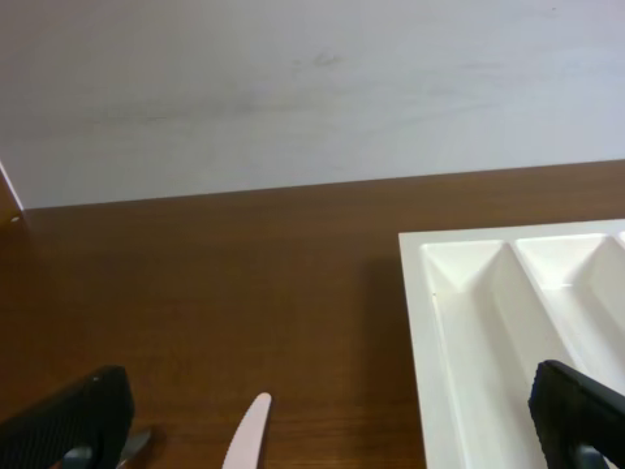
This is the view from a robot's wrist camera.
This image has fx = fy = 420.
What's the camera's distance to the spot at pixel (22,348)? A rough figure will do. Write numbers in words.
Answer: thirty-nine centimetres
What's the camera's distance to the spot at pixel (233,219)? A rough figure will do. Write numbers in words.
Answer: fifty-six centimetres
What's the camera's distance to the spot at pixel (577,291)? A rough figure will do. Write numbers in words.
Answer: thirty-five centimetres
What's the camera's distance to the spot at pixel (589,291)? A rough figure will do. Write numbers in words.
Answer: thirty-five centimetres
